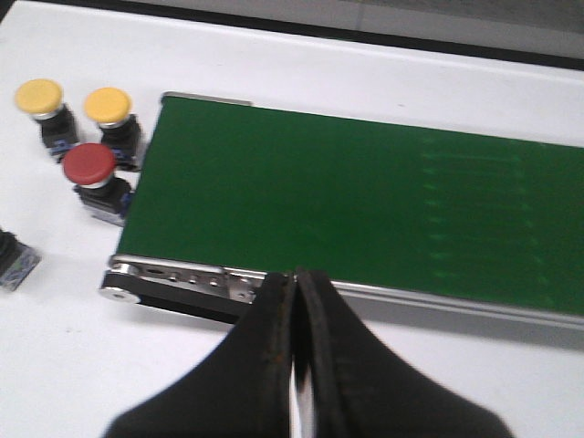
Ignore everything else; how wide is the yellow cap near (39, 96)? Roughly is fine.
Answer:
36 mm
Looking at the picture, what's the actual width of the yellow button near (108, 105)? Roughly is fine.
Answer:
36 mm
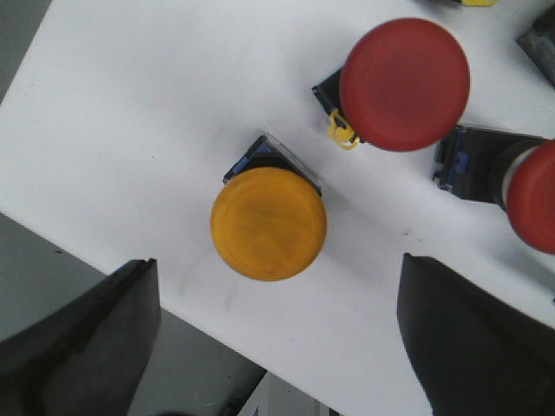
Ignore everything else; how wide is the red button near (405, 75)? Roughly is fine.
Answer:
38 mm
